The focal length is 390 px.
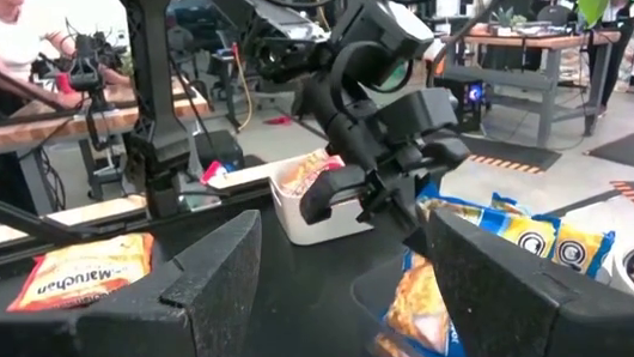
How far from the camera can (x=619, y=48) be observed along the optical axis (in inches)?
117.95

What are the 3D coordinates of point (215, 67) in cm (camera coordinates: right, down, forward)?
(-110.6, -121.3, 422.5)

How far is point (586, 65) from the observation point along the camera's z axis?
127.49 inches

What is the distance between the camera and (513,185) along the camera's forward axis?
2.436 m

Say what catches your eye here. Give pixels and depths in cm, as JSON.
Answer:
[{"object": "table", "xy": [90, 126], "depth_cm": 139.2}]

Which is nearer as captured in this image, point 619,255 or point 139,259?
point 619,255

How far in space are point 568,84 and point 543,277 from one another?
13.108 feet

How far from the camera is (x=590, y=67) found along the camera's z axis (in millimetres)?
3078

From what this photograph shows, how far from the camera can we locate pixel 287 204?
0.532m

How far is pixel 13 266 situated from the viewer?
538 mm

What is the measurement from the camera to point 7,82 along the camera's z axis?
4.995ft

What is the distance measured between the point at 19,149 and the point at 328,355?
156.9 centimetres

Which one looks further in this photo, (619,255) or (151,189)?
(151,189)

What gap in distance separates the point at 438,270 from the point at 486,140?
3394 mm

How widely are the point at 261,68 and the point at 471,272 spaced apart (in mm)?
333

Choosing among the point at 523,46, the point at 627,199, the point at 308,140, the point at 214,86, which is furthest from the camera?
the point at 214,86

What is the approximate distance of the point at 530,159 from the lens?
2.761 m

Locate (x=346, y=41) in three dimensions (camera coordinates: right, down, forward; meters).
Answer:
(0.025, -0.119, 0.333)
